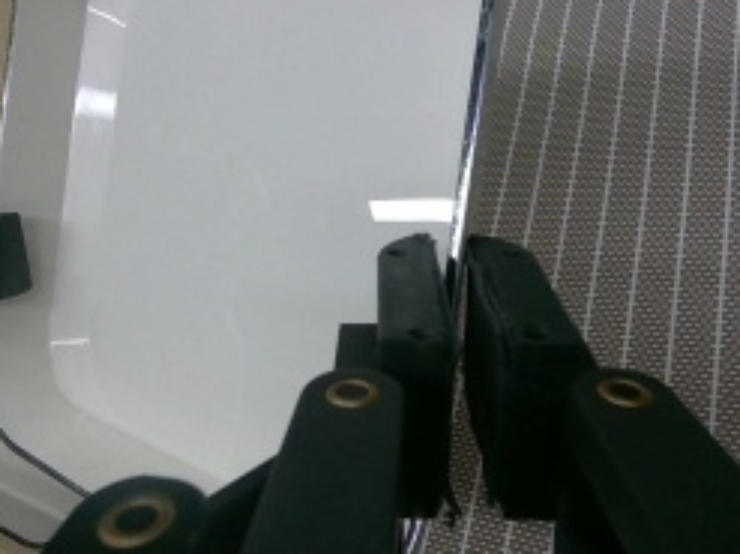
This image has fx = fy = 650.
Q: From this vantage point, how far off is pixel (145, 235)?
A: about 18.2 centimeters
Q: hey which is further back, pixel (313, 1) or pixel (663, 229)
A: pixel (663, 229)
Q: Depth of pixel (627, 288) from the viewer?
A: about 20.5 centimeters
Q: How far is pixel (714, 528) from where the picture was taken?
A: about 5.0 centimeters
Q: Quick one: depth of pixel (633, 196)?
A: about 21.7 centimeters
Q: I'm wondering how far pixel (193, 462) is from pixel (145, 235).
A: about 6.3 centimeters
